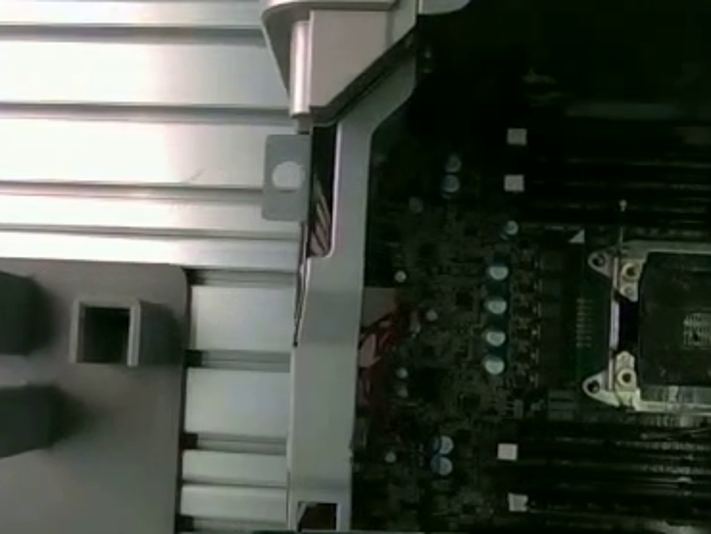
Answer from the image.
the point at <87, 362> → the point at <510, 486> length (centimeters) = 19
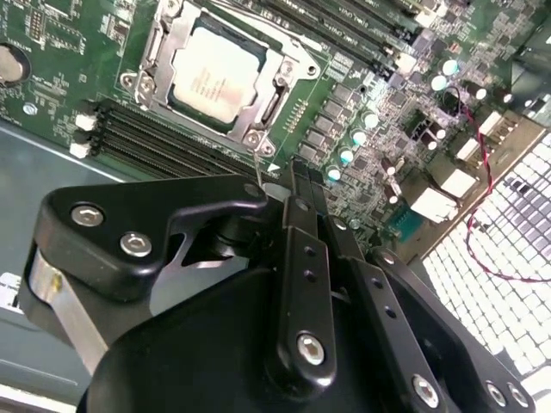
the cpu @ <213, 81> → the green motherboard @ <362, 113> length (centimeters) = 9
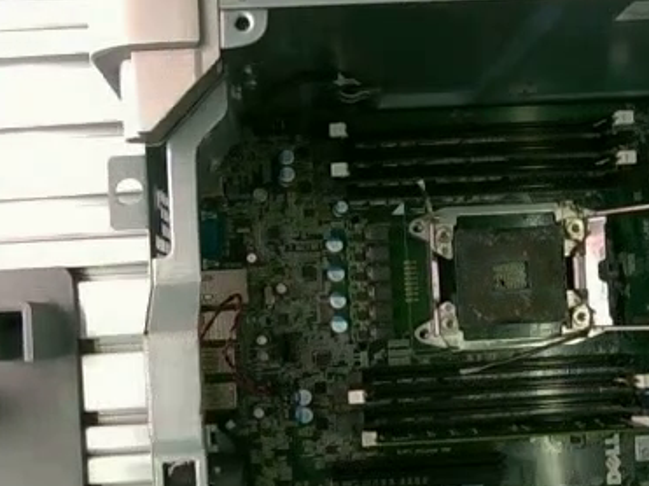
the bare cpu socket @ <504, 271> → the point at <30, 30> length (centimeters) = 29
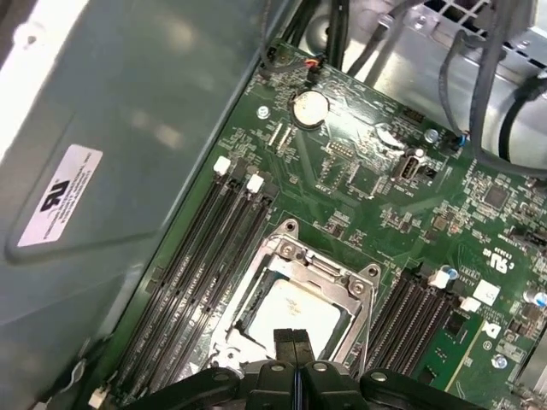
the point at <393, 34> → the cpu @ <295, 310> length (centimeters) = 18
